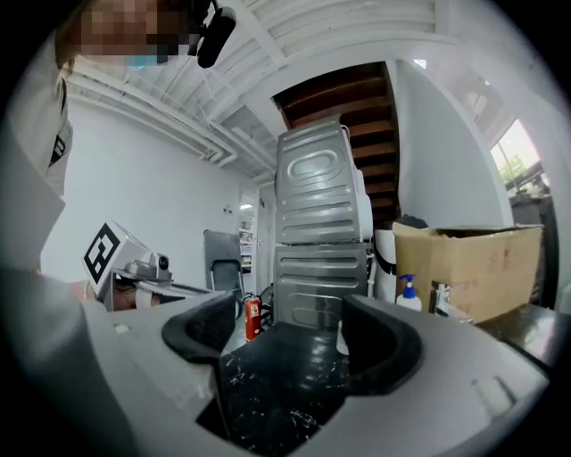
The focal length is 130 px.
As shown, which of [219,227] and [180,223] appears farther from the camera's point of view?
[219,227]

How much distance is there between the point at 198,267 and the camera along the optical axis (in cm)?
161.9

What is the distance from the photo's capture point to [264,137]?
78.12 inches

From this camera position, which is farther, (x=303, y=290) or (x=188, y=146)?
(x=188, y=146)

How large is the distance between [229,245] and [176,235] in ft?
2.520

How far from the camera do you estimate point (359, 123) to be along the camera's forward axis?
50.28 inches

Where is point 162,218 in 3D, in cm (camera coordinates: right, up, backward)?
(-152.2, 13.2, -130.1)

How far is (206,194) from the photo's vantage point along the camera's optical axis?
6.164 ft

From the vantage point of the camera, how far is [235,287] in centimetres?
183.9

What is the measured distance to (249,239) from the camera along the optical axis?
8.492 feet

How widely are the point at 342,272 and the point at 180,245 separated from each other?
1847 mm

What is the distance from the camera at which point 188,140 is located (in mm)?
1530

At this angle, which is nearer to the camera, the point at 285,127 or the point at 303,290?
the point at 303,290

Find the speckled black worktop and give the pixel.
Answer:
(285, 357)

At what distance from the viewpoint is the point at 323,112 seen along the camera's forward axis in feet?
4.174

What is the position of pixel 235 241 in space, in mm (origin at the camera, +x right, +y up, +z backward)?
(-820, -202, -2081)

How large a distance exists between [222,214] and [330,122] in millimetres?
1990

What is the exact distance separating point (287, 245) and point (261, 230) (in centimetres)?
200.3
